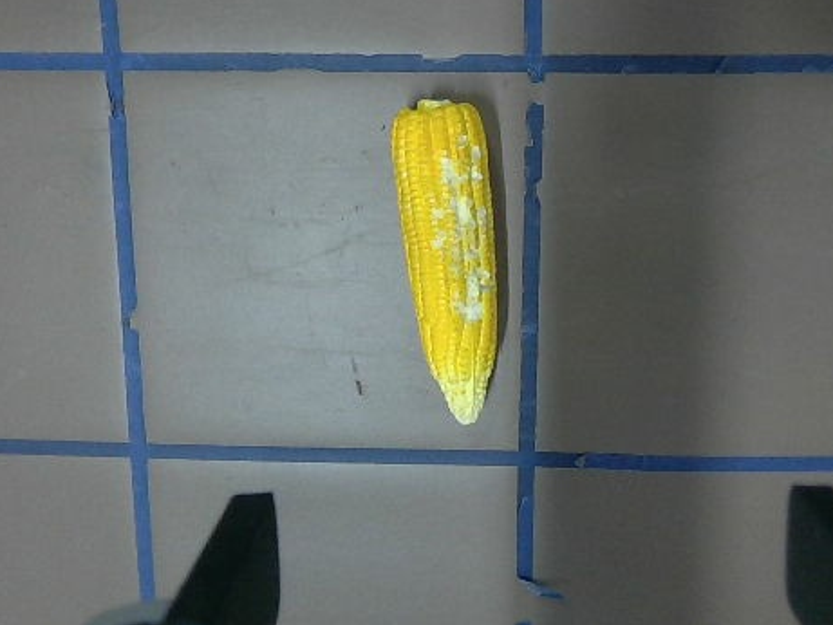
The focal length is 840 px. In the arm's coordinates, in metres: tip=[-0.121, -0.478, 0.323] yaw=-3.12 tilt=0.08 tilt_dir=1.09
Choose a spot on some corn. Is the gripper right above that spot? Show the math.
Corn: pixel (438, 138)
Going straight down, the gripper lands at: (504, 206)
Gap right in the image ≈ -0.036 m
Gap up in the image ≈ 0.043 m
Image right, in the arm's axes = (cos(yaw), sin(yaw)) = (cos(-3.12), sin(-3.12)) = (-1.000, -0.022)
Image up, in the arm's axes = (-sin(yaw), cos(yaw)) = (0.022, -1.000)
Move = gap right * image right + gap up * image up = -0.036 * (-1.000, -0.022) + 0.043 * (0.022, -1.000) = (0.037, -0.042) m
Target = tip + move = (-0.121, -0.478) + (0.037, -0.042) = (-0.084, -0.520) m
Length of the move = sqrt(0.037^2 + (-0.042)^2) = 0.056 m
Lined up (within 0.02 m)? 0.056 >= 0.02, so no
